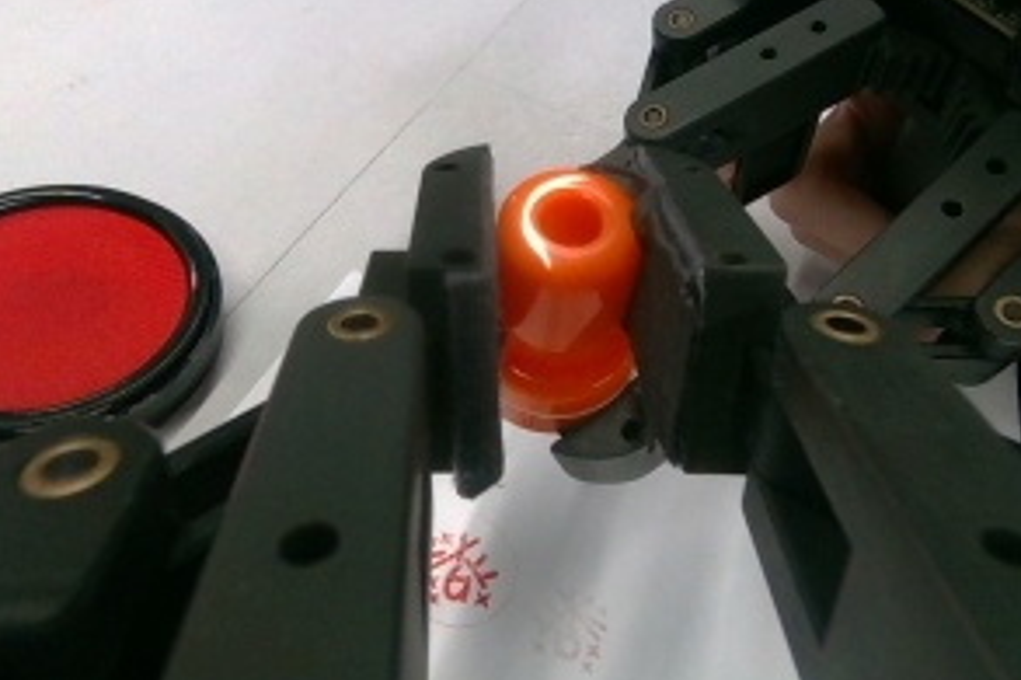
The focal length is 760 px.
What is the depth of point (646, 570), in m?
0.161
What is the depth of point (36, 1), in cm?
24.2
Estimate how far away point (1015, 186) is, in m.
0.112
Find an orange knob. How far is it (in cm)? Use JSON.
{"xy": [566, 238], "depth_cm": 9.9}
